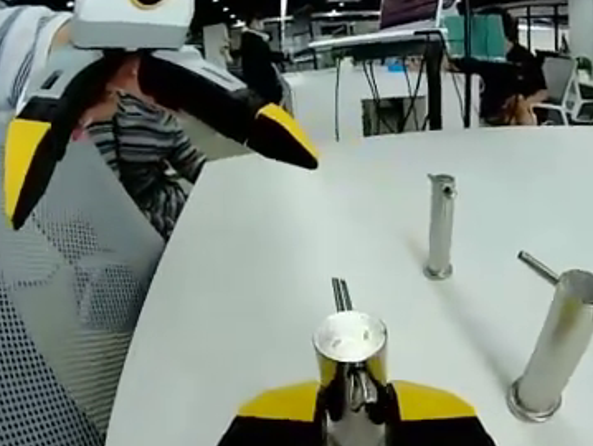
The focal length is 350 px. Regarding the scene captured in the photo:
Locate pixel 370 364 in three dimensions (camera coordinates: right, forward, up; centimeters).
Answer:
(1.9, 8.7, -3.8)

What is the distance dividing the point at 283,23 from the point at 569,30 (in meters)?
4.47

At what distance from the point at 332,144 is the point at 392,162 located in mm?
132

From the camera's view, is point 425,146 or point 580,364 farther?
point 425,146

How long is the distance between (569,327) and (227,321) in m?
0.17

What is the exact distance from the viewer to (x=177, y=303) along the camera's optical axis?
0.22 metres

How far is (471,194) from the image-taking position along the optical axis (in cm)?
30.9

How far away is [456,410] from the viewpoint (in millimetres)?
80

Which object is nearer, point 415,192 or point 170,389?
point 170,389

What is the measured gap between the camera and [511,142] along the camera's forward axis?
46.1 centimetres

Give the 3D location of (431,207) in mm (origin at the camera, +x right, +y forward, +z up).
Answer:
(77, 189, 9)

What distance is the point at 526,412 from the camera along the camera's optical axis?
0.11m

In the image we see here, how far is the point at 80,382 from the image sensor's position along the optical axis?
6.59 inches

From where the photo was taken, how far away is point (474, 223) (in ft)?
0.85

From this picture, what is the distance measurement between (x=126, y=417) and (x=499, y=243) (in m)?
0.27

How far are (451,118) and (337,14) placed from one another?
3667 millimetres

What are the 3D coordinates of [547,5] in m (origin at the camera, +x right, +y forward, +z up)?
(3.898, 3.710, 3.597)

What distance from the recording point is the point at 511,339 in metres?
0.15

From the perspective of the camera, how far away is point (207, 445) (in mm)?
123

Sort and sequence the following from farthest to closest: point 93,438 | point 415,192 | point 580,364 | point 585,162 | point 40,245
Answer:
point 585,162
point 415,192
point 40,245
point 93,438
point 580,364

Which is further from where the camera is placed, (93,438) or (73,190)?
(73,190)

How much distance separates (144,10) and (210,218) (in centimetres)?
20.7

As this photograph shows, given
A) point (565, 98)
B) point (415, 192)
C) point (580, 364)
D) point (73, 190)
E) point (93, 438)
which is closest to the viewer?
point (580, 364)
